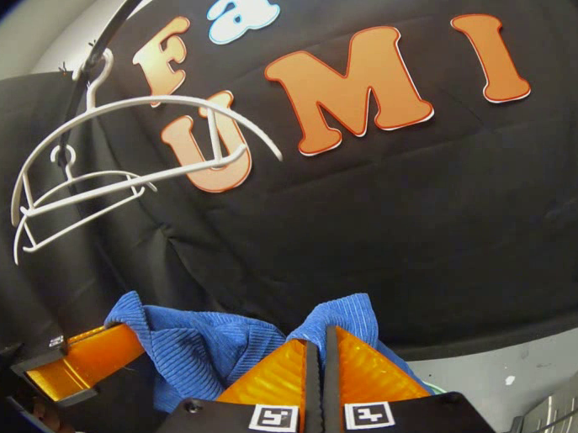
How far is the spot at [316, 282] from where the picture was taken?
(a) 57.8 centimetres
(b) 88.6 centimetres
b
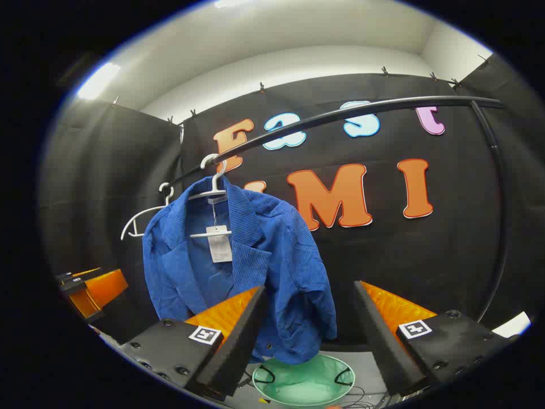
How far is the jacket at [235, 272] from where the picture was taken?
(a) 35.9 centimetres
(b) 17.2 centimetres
a
